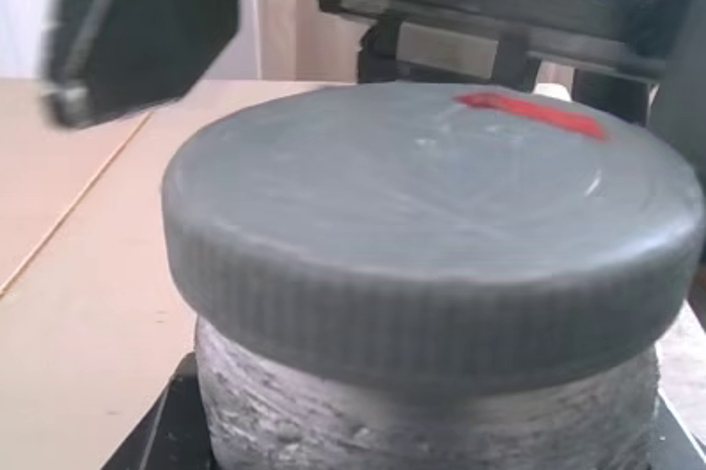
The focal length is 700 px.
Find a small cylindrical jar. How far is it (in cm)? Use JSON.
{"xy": [472, 460], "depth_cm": 5.5}
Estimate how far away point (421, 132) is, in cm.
6.5
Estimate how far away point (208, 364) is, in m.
0.06
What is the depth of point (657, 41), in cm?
10.1
